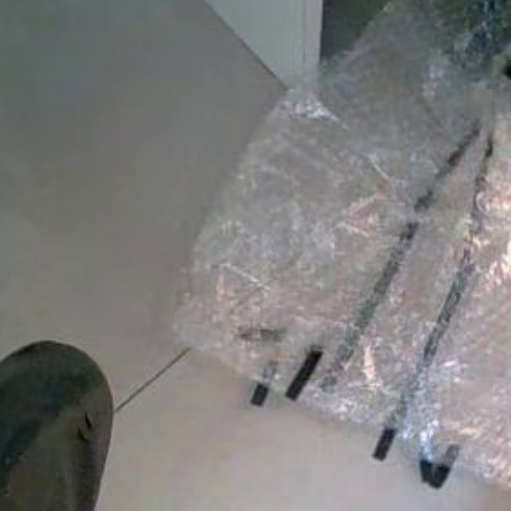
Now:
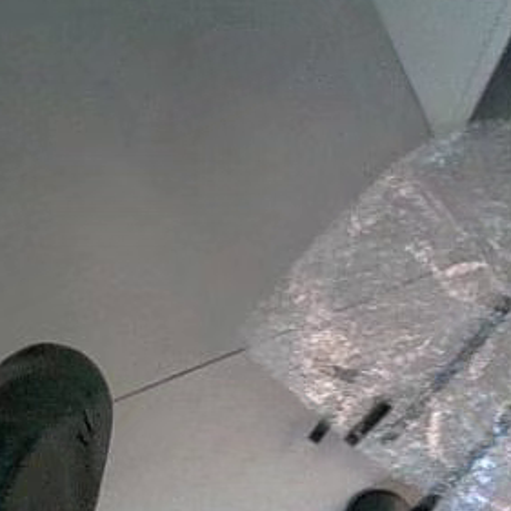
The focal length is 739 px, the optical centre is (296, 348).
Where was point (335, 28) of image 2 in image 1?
[168, 25]
